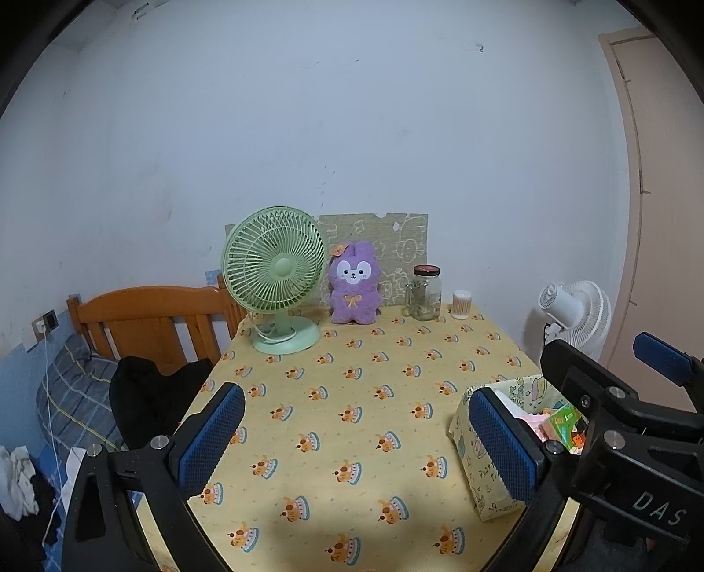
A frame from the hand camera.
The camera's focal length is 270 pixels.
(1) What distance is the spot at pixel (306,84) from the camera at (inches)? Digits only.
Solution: 22.0
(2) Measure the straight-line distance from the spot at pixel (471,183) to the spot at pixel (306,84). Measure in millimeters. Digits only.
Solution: 567
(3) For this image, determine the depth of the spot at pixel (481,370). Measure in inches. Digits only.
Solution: 19.7
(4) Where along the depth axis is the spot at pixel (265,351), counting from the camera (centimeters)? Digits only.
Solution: 60.2
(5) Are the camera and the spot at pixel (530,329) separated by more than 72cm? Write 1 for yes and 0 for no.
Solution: 1
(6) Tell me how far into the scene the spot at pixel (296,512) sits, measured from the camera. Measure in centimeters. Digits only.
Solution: 25.1
